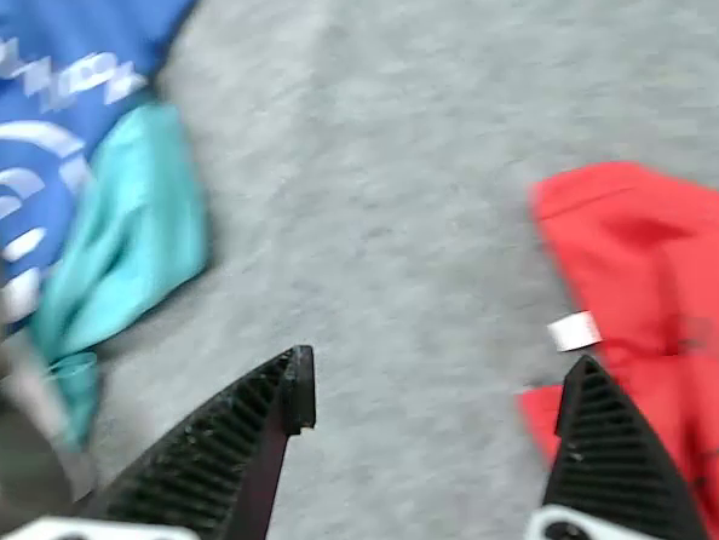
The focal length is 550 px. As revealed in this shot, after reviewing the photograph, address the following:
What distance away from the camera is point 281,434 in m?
0.116

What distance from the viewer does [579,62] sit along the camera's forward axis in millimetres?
271

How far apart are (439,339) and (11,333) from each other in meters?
0.191

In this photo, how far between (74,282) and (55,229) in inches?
1.12

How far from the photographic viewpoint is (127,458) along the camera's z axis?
258 millimetres

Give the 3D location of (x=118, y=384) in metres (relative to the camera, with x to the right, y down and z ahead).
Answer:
(-0.116, 0.055, 0.260)

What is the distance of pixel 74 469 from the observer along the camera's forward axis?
23.3 cm

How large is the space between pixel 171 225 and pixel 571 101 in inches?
7.73

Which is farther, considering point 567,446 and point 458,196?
point 458,196

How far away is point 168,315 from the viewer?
0.859 ft

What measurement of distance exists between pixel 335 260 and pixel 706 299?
6.42 inches

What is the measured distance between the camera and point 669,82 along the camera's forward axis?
27.1cm

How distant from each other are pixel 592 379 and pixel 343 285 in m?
0.162

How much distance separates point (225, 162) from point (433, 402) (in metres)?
0.153

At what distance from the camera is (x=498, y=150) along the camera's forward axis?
0.268m

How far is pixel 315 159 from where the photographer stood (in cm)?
26.8

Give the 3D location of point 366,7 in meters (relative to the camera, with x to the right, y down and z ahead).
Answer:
(0.003, -0.127, 0.270)

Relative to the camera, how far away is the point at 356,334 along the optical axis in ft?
0.862

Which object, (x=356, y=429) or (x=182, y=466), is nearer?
(x=182, y=466)

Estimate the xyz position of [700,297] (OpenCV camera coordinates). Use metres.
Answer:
(0.147, 0.012, 0.245)
